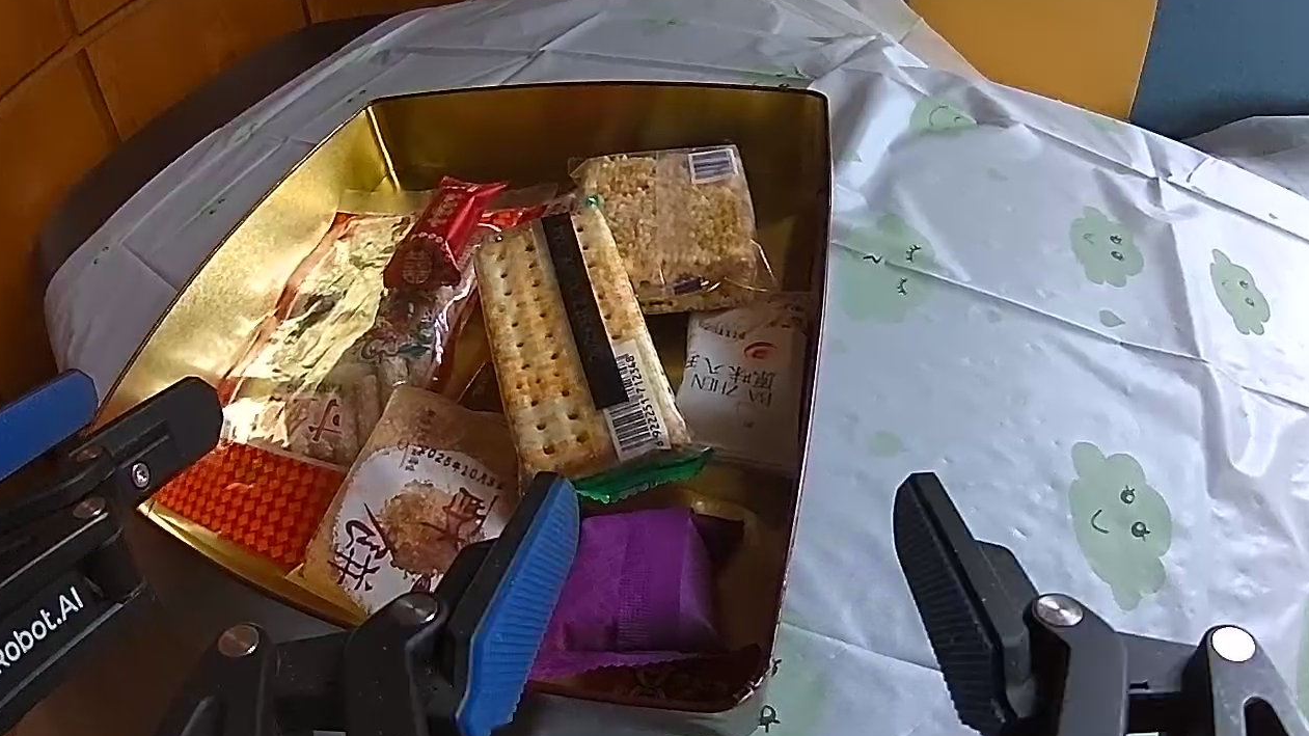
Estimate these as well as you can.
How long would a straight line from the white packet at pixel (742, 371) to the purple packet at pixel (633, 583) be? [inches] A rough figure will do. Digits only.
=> 3
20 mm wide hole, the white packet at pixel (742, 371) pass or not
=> No.
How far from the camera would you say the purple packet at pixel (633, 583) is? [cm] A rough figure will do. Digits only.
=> 14
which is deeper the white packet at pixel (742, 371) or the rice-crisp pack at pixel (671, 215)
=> rice-crisp pack
